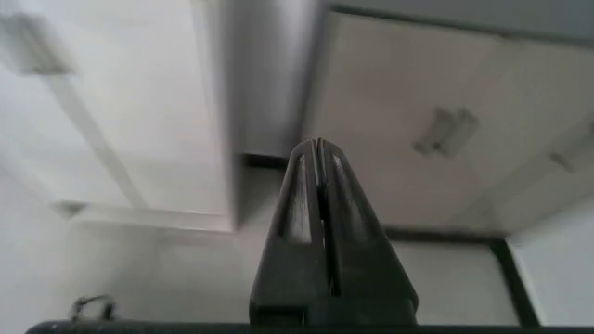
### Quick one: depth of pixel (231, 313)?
about 89.6cm

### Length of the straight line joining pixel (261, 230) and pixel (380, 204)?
about 40.8cm

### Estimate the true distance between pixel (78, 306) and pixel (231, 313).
about 44.8cm

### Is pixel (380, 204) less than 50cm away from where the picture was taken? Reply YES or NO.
NO

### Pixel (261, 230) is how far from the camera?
about 101.6cm

